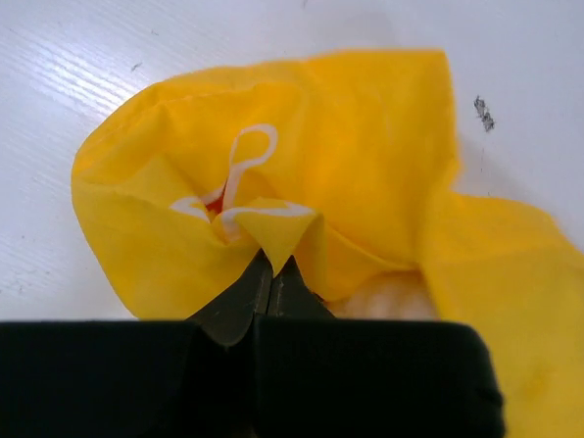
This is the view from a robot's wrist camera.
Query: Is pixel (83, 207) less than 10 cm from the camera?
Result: Nope.
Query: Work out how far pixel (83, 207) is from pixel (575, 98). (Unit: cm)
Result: 40 cm
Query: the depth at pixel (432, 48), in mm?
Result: I'd estimate 303 mm.
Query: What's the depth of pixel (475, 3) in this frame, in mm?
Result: Maybe 305 mm.
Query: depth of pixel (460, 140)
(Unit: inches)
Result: Somewhere near 12 in.
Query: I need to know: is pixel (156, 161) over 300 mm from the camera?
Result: Nope.
